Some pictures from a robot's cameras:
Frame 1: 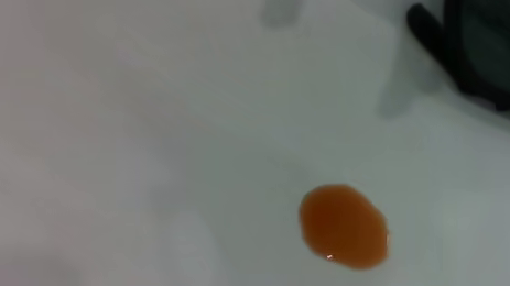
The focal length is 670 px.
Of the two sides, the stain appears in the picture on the right.
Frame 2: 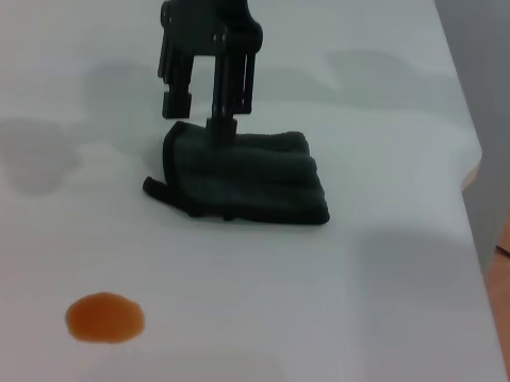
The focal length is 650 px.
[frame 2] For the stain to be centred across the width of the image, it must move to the right.
